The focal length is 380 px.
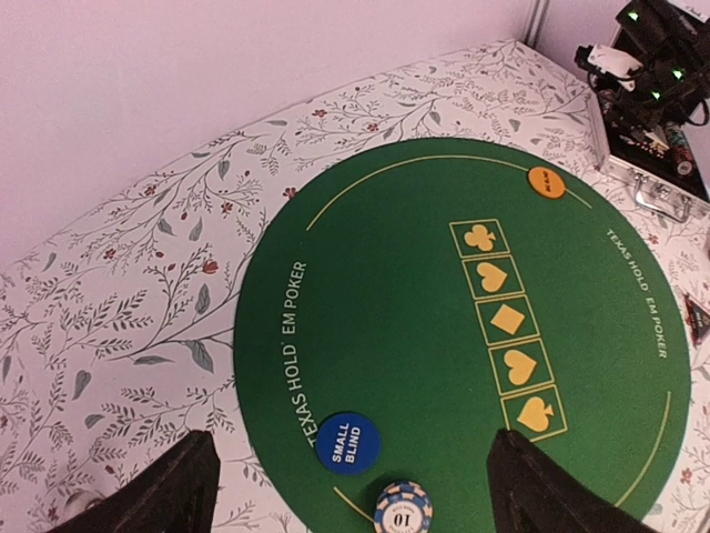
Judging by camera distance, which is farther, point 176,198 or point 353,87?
point 353,87

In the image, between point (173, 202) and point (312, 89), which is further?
point (312, 89)

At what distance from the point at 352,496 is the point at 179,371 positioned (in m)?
0.18

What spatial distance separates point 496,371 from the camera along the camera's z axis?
0.30m

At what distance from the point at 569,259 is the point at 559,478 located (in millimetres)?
352

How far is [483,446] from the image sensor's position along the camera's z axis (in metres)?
0.26

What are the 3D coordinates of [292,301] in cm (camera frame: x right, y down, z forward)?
(-5.2, 3.5, 32.9)

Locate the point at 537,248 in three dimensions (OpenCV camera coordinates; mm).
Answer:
(194, -15, 363)

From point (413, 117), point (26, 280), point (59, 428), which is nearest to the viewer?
point (59, 428)

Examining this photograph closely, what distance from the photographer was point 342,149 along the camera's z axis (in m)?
0.43

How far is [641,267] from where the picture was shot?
0.35 m

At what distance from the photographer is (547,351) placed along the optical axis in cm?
30.4

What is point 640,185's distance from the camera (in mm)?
401

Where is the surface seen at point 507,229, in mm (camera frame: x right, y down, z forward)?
(164, -35, 374)

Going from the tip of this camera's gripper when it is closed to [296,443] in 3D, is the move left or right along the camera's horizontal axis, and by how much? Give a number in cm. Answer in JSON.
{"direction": "left", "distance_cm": 4.2}

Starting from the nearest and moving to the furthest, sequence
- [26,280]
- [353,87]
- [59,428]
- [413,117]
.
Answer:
[59,428]
[26,280]
[413,117]
[353,87]

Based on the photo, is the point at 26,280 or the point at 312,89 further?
the point at 312,89

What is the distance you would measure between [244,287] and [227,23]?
28.3 cm

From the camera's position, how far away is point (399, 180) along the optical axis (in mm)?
406

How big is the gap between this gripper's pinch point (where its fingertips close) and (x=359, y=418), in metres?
0.19

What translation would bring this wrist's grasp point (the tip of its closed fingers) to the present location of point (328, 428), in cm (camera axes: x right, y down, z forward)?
(-1.8, 7.5, 17.6)

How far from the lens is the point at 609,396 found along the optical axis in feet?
0.92

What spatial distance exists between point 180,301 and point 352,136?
0.911 ft

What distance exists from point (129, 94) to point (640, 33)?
1.881 ft

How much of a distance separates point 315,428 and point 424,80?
0.50 m

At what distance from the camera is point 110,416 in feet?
0.88

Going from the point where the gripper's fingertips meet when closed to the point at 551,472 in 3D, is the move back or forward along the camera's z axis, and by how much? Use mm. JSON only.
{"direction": "back", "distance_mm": 28}
